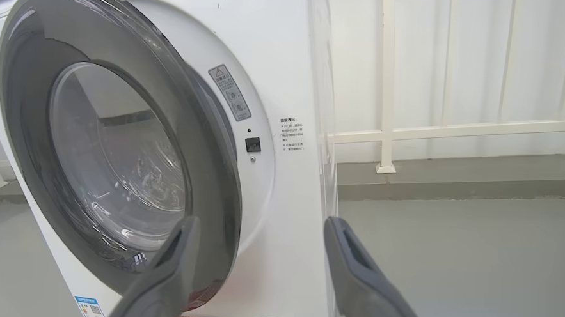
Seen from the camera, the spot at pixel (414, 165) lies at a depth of 46 inches.
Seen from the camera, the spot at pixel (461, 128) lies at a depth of 42 inches.
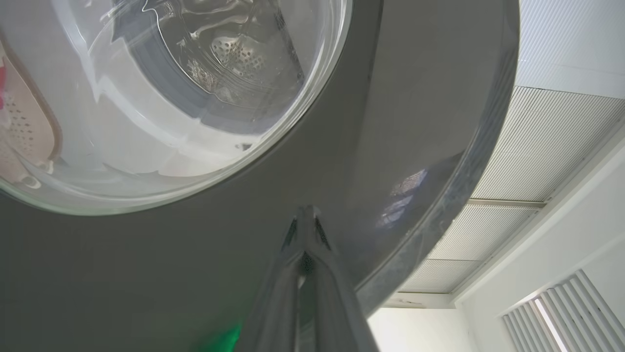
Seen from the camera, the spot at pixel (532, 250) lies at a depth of 81 inches.
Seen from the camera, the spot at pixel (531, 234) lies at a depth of 80 inches.
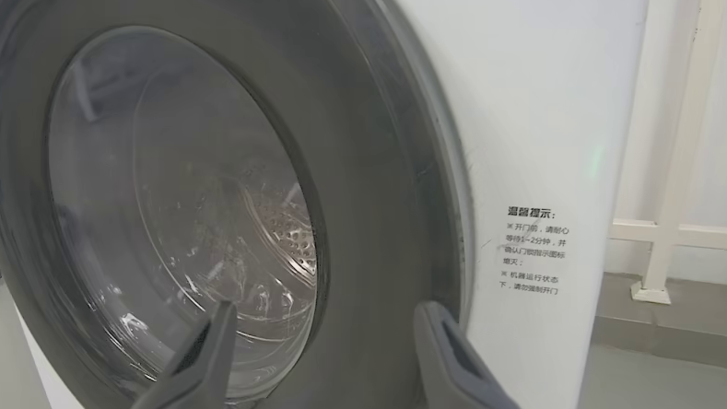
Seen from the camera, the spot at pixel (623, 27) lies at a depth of 7 inches.
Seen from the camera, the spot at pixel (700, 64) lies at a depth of 28 inches.
